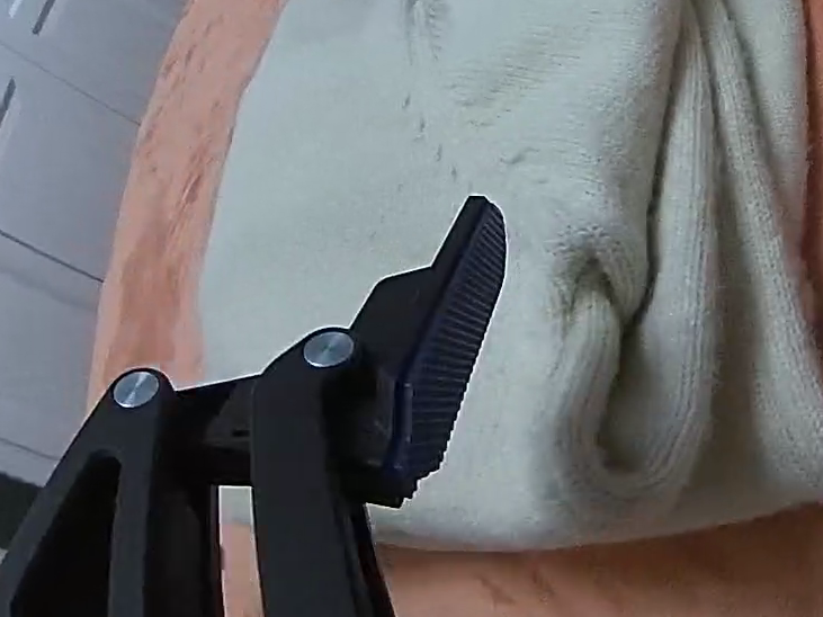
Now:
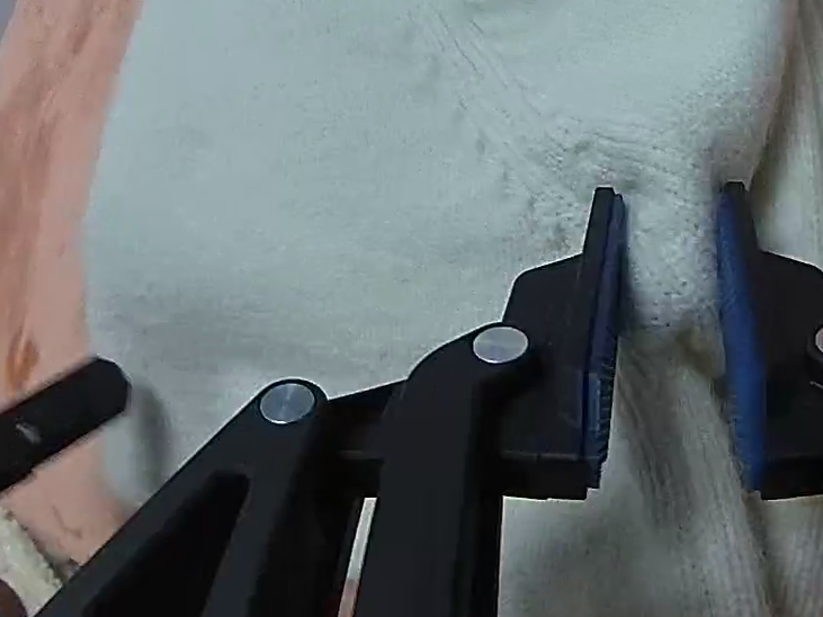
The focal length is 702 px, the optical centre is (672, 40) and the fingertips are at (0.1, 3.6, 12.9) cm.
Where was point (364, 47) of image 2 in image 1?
[384, 147]
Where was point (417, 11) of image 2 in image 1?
[417, 108]
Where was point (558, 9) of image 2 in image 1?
[512, 86]
